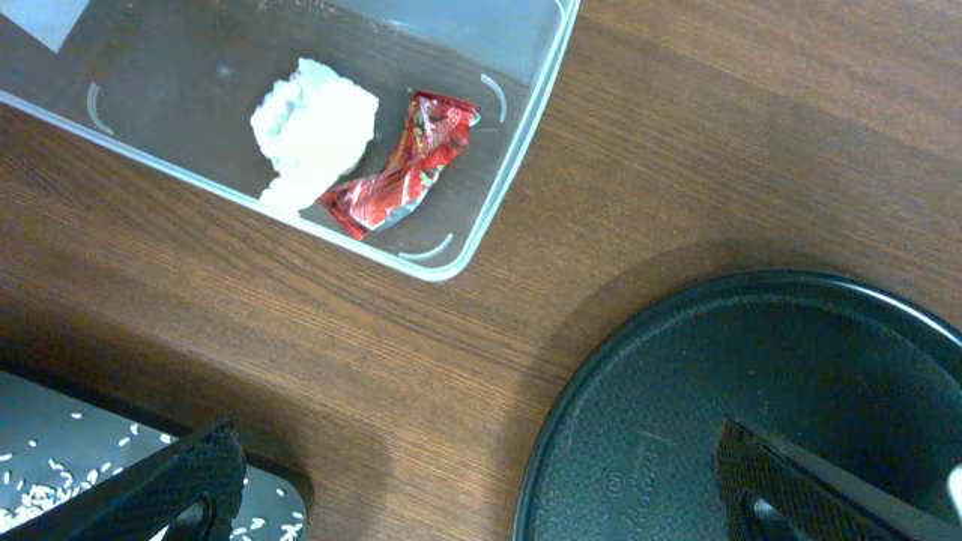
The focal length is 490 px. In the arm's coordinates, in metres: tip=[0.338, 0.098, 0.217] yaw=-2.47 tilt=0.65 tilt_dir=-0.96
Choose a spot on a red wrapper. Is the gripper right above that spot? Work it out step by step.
Red wrapper: pixel (369, 202)
Going straight down, the gripper lands at: (464, 390)
Offset right in the picture: about -0.060 m
Offset up in the picture: about 0.113 m
Picture right, in the arm's axes = (cos(yaw), sin(yaw)) = (cos(-2.47), sin(-2.47)) = (-0.783, -0.622)
Picture up, in the arm's axes = (-sin(yaw), cos(yaw)) = (0.622, -0.783)
Move = offset right * picture right + offset up * picture up = -0.060 * (-0.783, -0.622) + 0.113 * (0.622, -0.783) = (0.117, -0.051) m
Target = tip + move = (0.338, 0.098) + (0.117, -0.051) = (0.455, 0.047) m
Length of the move = sqrt(0.117^2 + (-0.051)^2) = 0.128 m
Lined up (within 0.02 m)? 0.128 >= 0.02, so no
